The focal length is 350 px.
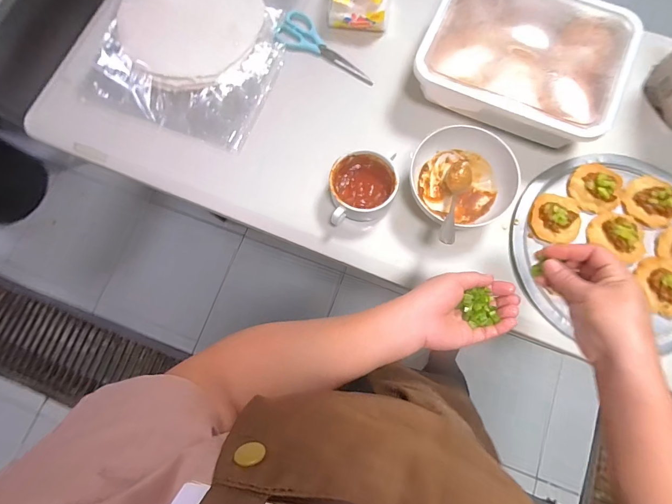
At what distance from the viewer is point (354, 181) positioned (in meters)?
0.57

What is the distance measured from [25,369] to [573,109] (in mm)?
2254

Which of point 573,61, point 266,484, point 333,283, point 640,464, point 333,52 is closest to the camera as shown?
point 266,484

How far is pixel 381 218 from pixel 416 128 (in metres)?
0.18

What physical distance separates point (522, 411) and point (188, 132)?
137.0cm

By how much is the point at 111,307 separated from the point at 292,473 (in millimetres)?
1569

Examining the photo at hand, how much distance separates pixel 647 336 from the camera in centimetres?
29.2

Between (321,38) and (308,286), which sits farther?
(308,286)

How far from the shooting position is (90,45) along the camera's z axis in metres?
0.66

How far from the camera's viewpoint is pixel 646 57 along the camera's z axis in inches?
24.16

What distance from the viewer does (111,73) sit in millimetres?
648

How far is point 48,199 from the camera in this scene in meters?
1.59

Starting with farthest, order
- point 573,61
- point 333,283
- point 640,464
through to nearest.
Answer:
point 333,283 → point 573,61 → point 640,464

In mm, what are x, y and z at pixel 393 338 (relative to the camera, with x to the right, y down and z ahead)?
(59, 86, 359)

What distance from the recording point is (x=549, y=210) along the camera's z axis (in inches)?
21.32

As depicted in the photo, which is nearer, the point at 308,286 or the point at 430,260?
the point at 430,260

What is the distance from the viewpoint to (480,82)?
20.93 inches

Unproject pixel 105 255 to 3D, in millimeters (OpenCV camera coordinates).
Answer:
(-940, 8, 1507)

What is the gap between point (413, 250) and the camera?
22.48 inches

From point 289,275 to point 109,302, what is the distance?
2.378 ft

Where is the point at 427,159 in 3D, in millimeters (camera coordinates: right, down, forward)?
(147, -148, 550)

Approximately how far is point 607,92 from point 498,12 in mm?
213
